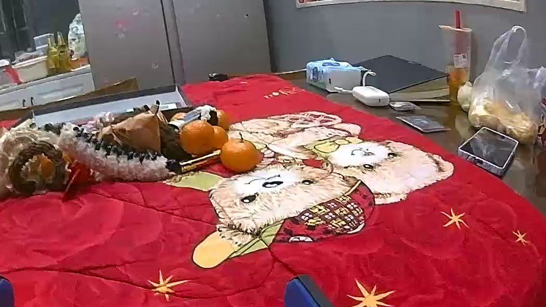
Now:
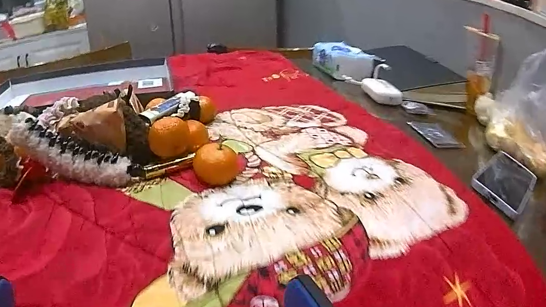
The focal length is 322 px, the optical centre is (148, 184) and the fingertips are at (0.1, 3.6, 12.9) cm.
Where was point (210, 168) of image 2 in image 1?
[235, 157]
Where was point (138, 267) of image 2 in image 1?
[192, 229]
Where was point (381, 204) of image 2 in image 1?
[379, 171]
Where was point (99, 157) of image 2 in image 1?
[141, 156]
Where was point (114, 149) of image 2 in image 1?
[152, 150]
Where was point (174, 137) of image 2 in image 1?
[203, 136]
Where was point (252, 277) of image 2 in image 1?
[285, 224]
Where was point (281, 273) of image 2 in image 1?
[308, 220]
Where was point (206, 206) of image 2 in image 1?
[237, 185]
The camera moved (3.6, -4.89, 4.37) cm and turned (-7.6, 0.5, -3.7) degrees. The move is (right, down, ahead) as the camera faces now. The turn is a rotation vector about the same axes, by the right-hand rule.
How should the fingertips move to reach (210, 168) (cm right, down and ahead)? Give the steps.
Match in image 1: (235, 157)
Lens distortion: small
With the camera's turn undone = (235, 157) rotated by (7.6, -0.5, 3.7) degrees = (237, 119)
Parallax in y = 119 − 168 = -49 px
Pixels from centre = 119 − 184 = -65 px
Depth = (focal length × move down − pixels from centre × move ahead) / parallax = (322 × (-4.89) − (-65) × 4.37) / (-49) = (-1574.58 − (-284.05)) / (-49) = -1290.53 / (-49) = 26.3 cm
Right of the camera = (x − centre x) × depth / focal length = (210 − 148) × 26.3 / 322 = 5.1 cm
Down from the camera = (y − centre y) × depth / focal length = (168 − 184) × 26.3 / 322 = -1.3 cm
From the fingertips = (right, down, depth) − fingertips = (5.1, -1.3, 26.3) − (0.1, 3.6, 12.9) = (5.0, -4.9, 13.4) cm
Between the fingers? no
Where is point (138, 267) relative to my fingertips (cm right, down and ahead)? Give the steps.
Match in image 1: (192, 229)
Lens distortion: small
With the camera's turn undone = (192, 229) rotated by (7.6, -0.5, 3.7) degrees = (187, 189)
Parallax in y = 189 − 267 = -78 px
Pixels from centre = 189 − 184 = 5 px
Depth = (focal length × move down − pixels from centre × move ahead) / parallax = (322 × (-4.89) − 5 × 4.37) / (-78) = (-1574.58 − 21.85) / (-78) = -1596.43 / (-78) = 20.5 cm
Right of the camera = (x − centre x) × depth / focal length = (138 − 148) × 20.5 / 322 = -0.6 cm
Down from the camera = (y − centre y) × depth / focal length = (267 − 184) × 20.5 / 322 = 5.3 cm
From the fingertips = (right, down, depth) − fingertips = (-0.6, 5.3, 20.5) − (0.1, 3.6, 12.9) = (-0.7, 1.7, 7.6) cm
Between the fingers? no
